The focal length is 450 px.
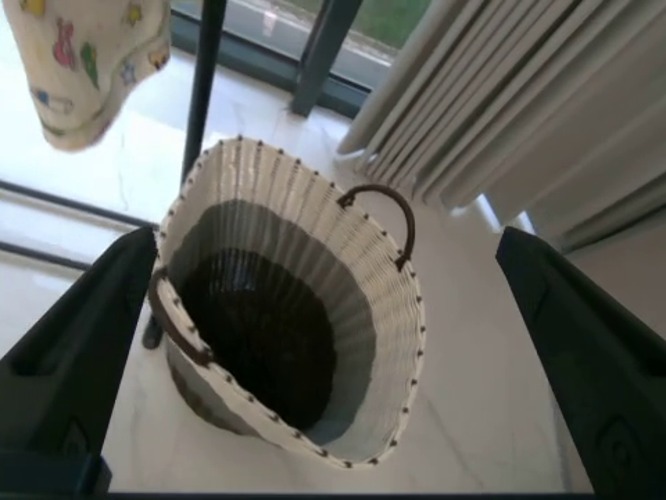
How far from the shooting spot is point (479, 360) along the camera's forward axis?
1.245m

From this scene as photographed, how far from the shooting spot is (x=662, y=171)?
3.850ft

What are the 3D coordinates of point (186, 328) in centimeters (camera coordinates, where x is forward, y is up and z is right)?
(53.4, -9.5, -17.8)

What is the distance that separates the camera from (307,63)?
1.247m

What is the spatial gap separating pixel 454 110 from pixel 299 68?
1.659 feet

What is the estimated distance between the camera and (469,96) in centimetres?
109.5

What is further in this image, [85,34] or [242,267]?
[242,267]

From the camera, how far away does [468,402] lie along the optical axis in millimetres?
1176

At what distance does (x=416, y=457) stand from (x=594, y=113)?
0.921 m

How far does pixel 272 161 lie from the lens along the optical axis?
2.440 ft

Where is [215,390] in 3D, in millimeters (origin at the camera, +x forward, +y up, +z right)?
(616, -196, -164)

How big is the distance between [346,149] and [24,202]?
2.798 ft

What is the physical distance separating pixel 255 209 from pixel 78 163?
530 millimetres

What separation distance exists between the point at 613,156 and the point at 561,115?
22.3 centimetres

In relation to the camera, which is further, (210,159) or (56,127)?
(210,159)

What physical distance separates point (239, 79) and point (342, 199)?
81.4 centimetres

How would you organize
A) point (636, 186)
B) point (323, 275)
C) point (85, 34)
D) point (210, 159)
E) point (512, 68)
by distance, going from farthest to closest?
point (636, 186) → point (512, 68) → point (323, 275) → point (210, 159) → point (85, 34)

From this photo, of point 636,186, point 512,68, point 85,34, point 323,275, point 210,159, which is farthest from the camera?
point 636,186

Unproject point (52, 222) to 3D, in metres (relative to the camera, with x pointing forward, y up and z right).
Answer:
(0.956, 0.062, -0.632)

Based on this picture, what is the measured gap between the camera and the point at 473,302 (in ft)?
4.338

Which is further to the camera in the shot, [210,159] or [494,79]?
[494,79]

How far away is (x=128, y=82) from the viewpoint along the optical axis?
0.519 meters

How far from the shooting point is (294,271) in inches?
36.86
